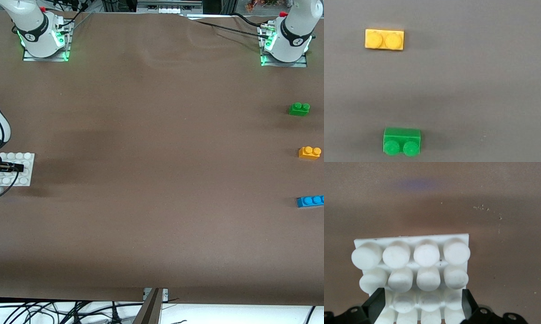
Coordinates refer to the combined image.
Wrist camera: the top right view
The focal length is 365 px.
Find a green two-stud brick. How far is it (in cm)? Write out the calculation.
Location: (402, 140)
Opposite edges: (383, 141), (421, 142)
Apparent span = sqrt((421 - 383)^2 + (142 - 141)^2) = 38 px
True span: about 6.4 cm
Distance from the camera = focal length * true span / apparent span = 365 * 6.4 / 38 = 61.5 cm
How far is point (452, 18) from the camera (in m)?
0.62
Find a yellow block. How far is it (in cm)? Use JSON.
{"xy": [385, 39], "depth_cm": 59.5}
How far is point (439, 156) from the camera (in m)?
0.66
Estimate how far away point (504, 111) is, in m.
0.64
